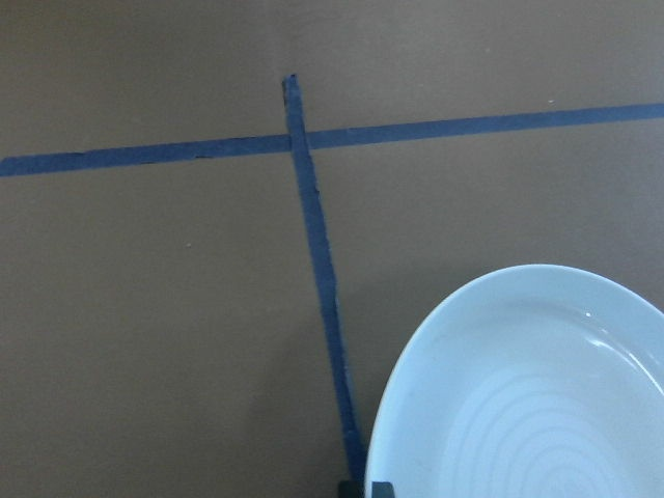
What is the depth value of pixel (224, 84)?
A: 0.116m
B: 0.248m
C: 0.530m
D: 1.136m
Answer:
B
Is the gap between the camera and pixel (20, 81) smaller than 0.1m?
A: Yes
B: No
Answer:
B
What's the camera depth reading for the plate @ (541, 395)?
A: 0.213m
B: 0.075m
C: 0.359m
D: 0.127m
Answer:
A
How far would I have to move to get from pixel (20, 81) to the plate @ (541, 395) in a straight line?
A: 0.054m
B: 0.094m
C: 0.164m
D: 0.284m
Answer:
D
